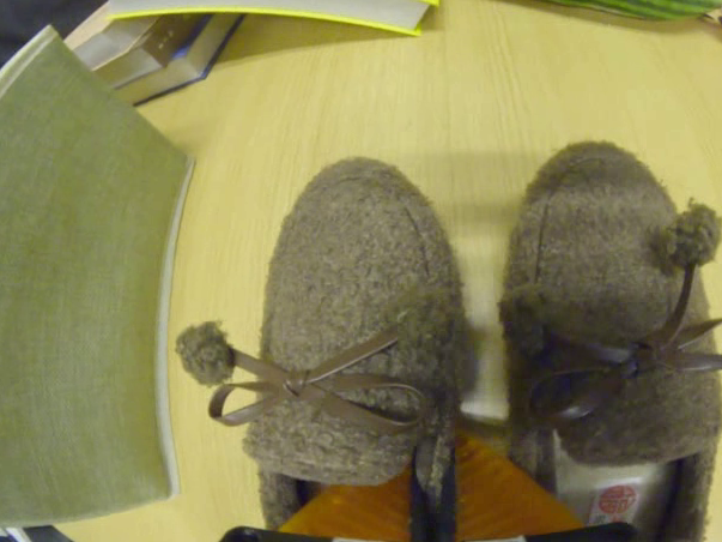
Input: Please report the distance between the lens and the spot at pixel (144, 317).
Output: 20 cm
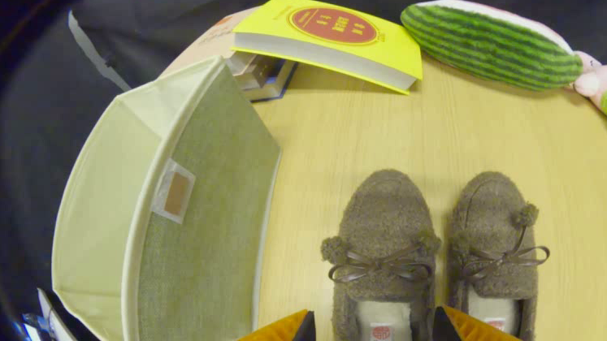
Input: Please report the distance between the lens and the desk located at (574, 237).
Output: 17 cm
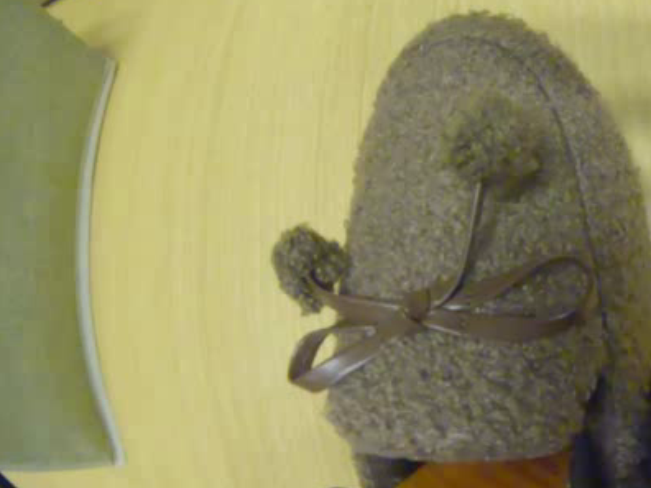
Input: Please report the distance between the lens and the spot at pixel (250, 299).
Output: 23 cm
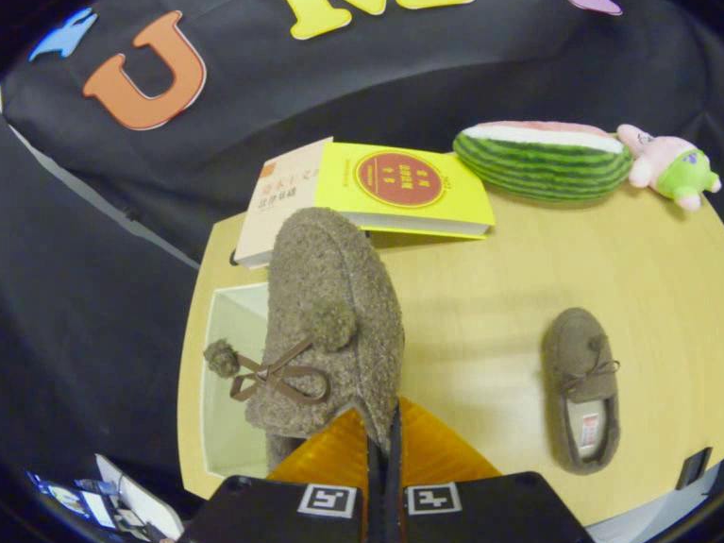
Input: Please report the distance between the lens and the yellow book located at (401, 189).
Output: 43 cm
